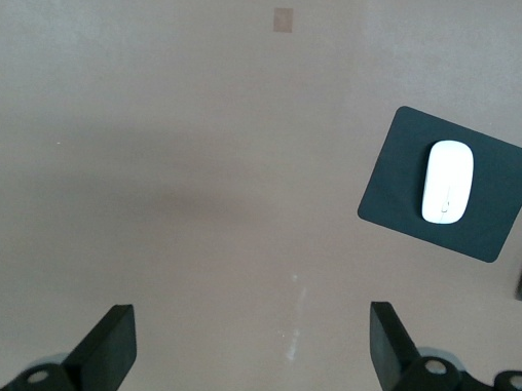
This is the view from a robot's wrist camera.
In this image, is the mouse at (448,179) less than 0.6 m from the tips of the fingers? yes
